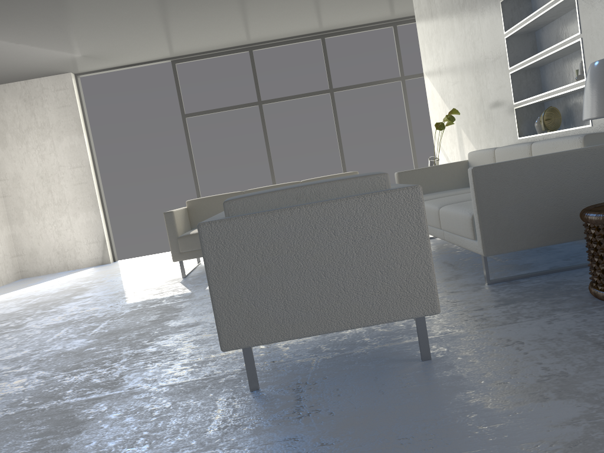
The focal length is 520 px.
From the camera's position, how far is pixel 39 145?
6746 millimetres

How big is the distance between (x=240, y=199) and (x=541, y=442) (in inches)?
43.6

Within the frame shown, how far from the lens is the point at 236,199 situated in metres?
1.76

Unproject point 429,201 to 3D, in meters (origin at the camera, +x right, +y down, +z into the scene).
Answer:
(0.87, -0.17, 3.56)

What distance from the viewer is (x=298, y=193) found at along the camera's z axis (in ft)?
5.78

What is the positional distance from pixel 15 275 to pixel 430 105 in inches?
220

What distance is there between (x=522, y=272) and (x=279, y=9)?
4127 mm

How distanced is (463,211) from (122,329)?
2.01 meters

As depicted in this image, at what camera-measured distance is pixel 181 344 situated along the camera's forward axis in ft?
8.19

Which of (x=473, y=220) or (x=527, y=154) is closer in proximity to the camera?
(x=473, y=220)

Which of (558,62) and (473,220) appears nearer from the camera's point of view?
(473,220)

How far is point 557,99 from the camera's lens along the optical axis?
360 cm

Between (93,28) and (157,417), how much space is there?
4.66 meters

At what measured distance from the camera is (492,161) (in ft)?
12.3

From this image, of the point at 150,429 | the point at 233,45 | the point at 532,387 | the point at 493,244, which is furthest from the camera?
the point at 233,45

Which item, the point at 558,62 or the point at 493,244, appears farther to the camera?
the point at 558,62

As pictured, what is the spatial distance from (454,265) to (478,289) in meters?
0.65

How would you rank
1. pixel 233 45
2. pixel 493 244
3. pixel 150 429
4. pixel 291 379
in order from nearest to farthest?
pixel 150 429
pixel 291 379
pixel 493 244
pixel 233 45

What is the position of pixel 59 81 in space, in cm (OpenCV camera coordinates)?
(-310, -186, 668)

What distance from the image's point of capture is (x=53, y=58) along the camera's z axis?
5980mm

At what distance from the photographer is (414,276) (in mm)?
1730

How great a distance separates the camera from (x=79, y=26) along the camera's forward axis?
5116 millimetres

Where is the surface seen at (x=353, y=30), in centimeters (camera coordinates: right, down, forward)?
(68, -257, 686)
